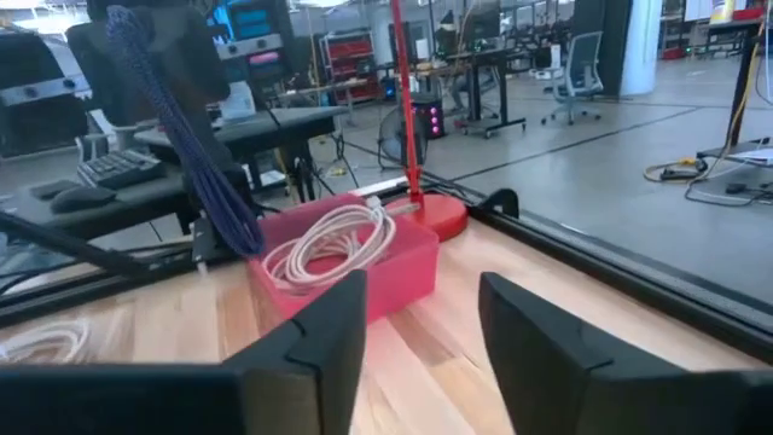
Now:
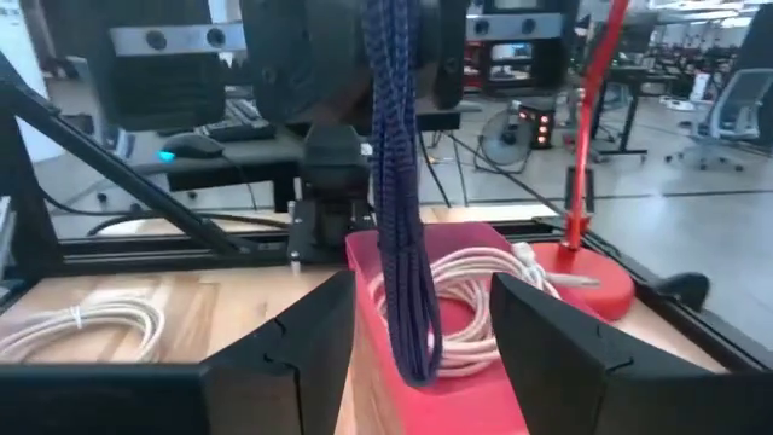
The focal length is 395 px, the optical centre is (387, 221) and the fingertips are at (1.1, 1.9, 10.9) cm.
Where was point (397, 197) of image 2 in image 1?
[179, 140]
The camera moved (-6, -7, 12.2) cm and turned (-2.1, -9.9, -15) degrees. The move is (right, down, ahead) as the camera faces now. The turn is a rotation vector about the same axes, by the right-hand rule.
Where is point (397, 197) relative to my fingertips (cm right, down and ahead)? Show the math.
Same point in image 1: (179, 140)
Lens distortion: small
With the camera's turn undone = (179, 140) rotated by (2.1, 9.9, 15) degrees = (285, 91)
Shift in x = 285 - 397 = -112 px
Pixels from centre = 285 - 387 = -102 px
Depth = (focal length * move right - pixels from centre * move ahead) / shift = (395 * (-6) - (-102) * 12.2) / (-112) = (-2370 - (-1244.4)) / (-112) = -1125.6 / (-112) = 10.0 cm
Right of the camera = (x - centre x) * depth / focal length = (397 - 387) * 10.0 / 395 = 0.3 cm
Down from the camera = (y - centre y) * depth / focal length = (197 - 221) * 10.0 / 395 = -0.6 cm
From the fingertips = (right, down, depth) - fingertips = (0.3, -0.6, 10.0) - (1.1, 1.9, 10.9) = (-0.8, -2.5, -0.9) cm
Between the fingers? no
